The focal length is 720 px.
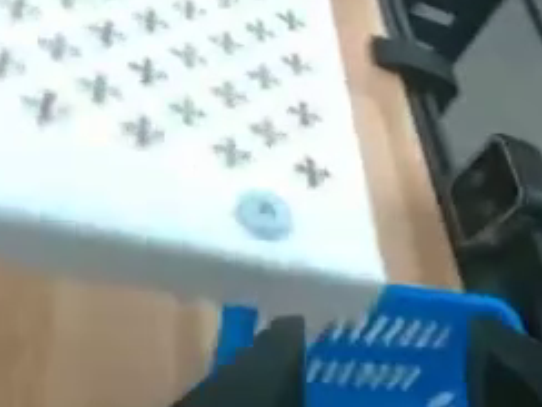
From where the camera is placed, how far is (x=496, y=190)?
1.103 feet

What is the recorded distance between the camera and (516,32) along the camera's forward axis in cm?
224.8

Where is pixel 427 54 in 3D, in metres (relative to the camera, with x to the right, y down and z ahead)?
(0.102, -0.096, 0.460)

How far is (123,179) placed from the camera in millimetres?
118

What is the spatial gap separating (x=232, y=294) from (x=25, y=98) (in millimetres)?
47

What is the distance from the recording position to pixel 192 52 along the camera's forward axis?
0.147 meters

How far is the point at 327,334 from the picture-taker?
25.0 cm

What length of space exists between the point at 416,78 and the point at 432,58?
20mm

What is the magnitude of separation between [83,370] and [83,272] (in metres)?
0.138

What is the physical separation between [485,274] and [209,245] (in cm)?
25.3

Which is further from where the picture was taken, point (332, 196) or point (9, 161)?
point (332, 196)

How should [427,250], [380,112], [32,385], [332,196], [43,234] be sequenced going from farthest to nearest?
[380,112] > [427,250] > [32,385] > [332,196] > [43,234]

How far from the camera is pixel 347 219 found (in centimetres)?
13.3

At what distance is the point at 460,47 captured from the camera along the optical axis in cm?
78.4

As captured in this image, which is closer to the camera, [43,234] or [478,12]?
[43,234]

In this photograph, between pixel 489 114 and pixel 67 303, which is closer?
pixel 67 303

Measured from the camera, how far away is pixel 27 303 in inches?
9.93

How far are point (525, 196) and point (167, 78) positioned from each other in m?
0.227

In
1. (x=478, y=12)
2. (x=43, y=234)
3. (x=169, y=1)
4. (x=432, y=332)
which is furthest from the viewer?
(x=478, y=12)

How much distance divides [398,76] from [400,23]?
0.064 meters

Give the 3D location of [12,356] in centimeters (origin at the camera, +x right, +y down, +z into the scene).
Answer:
(-8.3, 5.0, 23.8)

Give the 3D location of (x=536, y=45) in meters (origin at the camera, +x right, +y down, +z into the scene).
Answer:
(0.852, -0.506, 2.249)

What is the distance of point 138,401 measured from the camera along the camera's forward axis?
244 millimetres
